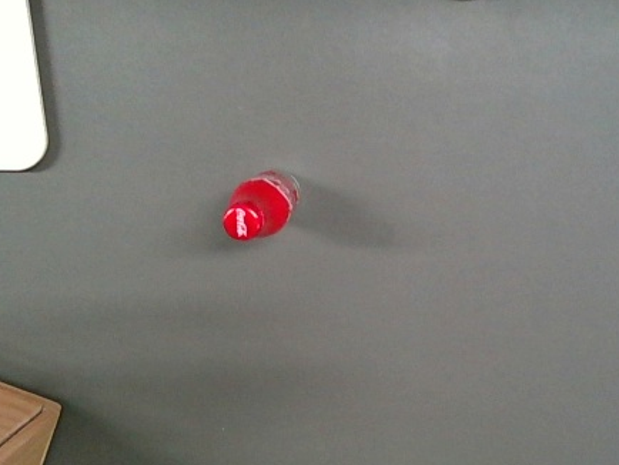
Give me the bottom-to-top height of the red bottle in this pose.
~18.9 cm
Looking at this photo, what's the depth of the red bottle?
~42.4 cm
